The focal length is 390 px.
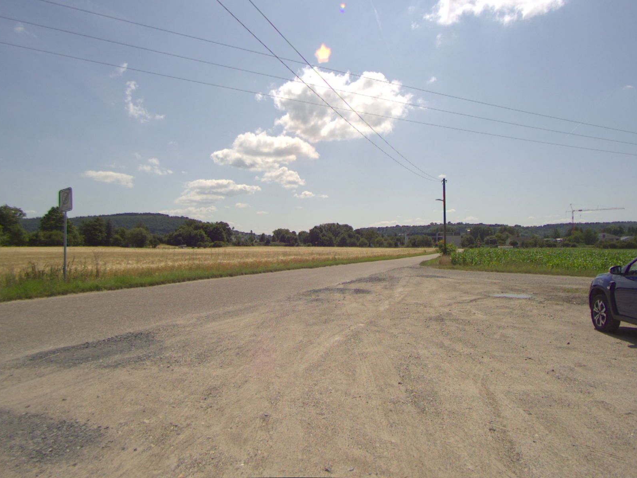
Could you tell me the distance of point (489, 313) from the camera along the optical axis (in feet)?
29.2

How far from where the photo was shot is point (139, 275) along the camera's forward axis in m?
12.7

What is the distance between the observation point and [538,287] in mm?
13635

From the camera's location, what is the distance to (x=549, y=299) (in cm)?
1089

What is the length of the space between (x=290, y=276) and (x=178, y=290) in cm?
588

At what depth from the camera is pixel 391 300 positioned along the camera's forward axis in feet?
34.1

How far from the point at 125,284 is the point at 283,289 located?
192 inches

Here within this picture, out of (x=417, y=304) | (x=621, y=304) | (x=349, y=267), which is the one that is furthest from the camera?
(x=349, y=267)

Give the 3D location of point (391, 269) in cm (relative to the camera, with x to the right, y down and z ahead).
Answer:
(382, 155, 2079)

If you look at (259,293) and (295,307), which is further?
(259,293)

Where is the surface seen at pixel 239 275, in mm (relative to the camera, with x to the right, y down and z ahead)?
(-3243, 1418, 15915)

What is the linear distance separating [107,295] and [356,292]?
666 centimetres

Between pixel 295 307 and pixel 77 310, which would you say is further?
pixel 295 307

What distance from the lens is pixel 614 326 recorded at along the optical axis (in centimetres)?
786

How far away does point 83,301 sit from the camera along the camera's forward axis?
841cm

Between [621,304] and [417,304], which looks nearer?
[621,304]

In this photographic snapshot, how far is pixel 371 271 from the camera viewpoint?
19.9 meters

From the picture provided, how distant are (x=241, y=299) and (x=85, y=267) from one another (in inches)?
258

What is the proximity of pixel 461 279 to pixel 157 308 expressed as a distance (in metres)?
12.4

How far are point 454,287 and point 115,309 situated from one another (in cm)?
1038

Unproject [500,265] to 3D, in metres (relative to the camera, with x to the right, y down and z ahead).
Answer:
(9.95, 1.40, 22.05)

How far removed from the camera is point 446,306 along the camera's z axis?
9690mm

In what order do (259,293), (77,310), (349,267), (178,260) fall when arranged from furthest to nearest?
(349,267) > (178,260) > (259,293) > (77,310)
